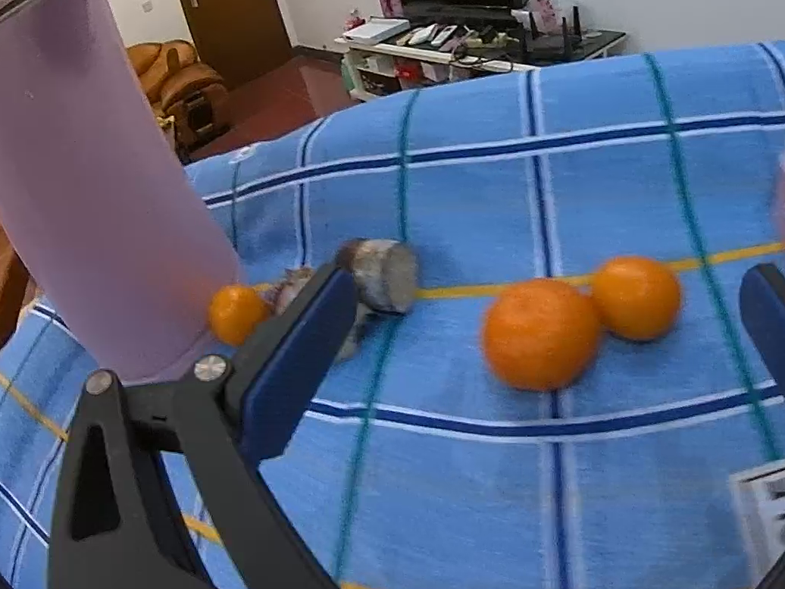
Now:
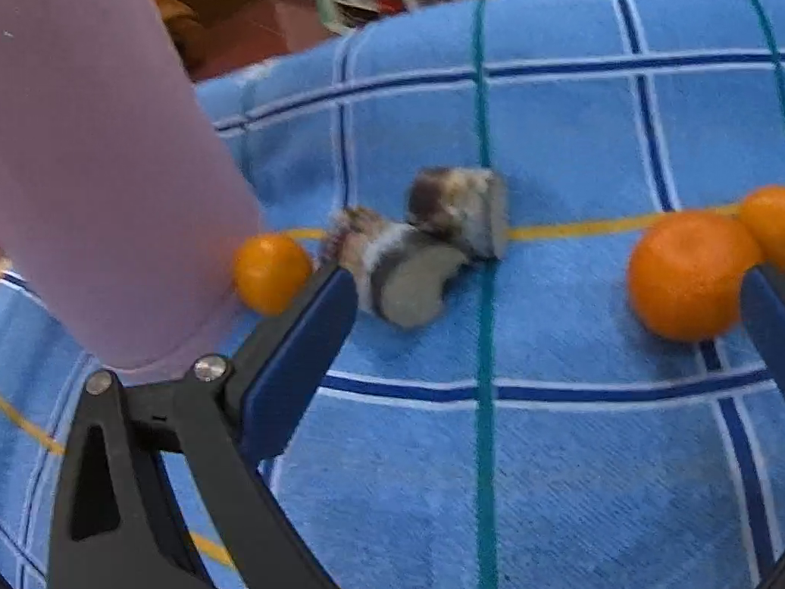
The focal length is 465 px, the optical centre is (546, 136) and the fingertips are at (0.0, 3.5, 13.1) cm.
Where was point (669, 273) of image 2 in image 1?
[507, 333]
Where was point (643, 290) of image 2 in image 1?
[490, 346]
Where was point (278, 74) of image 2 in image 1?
[257, 157]
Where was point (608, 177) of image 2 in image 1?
[502, 246]
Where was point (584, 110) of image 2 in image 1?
[485, 188]
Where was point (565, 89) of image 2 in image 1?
[470, 171]
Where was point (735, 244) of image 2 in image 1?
[571, 311]
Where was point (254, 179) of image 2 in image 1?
[239, 242]
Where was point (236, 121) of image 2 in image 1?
[227, 195]
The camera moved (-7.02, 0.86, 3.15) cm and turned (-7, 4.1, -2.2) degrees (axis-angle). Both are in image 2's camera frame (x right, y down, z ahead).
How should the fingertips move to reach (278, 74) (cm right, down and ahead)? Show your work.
Same point in image 1: (257, 157)
Lens distortion: too large to triangulate
Estimated depth ≈ 24.7 cm
Right of the camera ≈ -16.3 cm
Down from the camera ≈ -3.8 cm
Offset = (right, down, depth) - fingertips = (-16.3, -3.8, 24.7) - (0.0, 3.5, 13.1) = (-16.3, -7.3, 11.6) cm
Would closing now pinch that exact spot? no
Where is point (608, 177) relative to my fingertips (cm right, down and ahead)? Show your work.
Same point in image 1: (502, 246)
Lens distortion: small
Corrected for the turn = (502, 246) rotated by (7, -4.1, 2.2) degrees = (466, 186)
Parallax in x = 466 - 608 = -142 px
Pixels from centre = 466 - 546 = -80 px
Depth = (focal length × move right - pixels from centre × move ahead) / parallax = (465 × (-7.02) - (-80) × 3.15) / (-142) = (-3264.3 - (-252)) / (-142) = -3012.3 / (-142) = 21.2 cm
Right of the camera = (x - centre x) × depth / focal length = (608 - 546) × 21.2 / 465 = 2.8 cm
Down from the camera = (y - centre y) × depth / focal length = (177 - 136) × 21.2 / 465 = 1.9 cm
Offset = (right, down, depth) - fingertips = (2.8, 1.9, 21.2) - (0.0, 3.5, 13.1) = (2.8, -1.6, 8.1) cm
Would closing now pinch that exact spot? no
